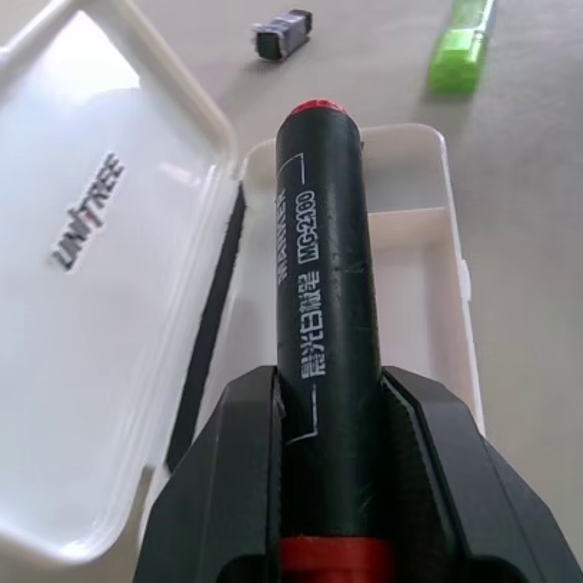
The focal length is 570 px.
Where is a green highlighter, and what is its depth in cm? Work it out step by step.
Position in the image: (456, 65)
Opposite edges: (440, 38), (485, 53)
Size in the image = √((485 - 440)² + (53 - 38)²) = 47 px
True size ≈ 2.4 cm
Depth = focal length · true size / size in the image = 570 · 2.4 / 47 = 29.1 cm
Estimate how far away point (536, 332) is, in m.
0.18
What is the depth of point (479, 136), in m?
0.25
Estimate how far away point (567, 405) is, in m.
0.16
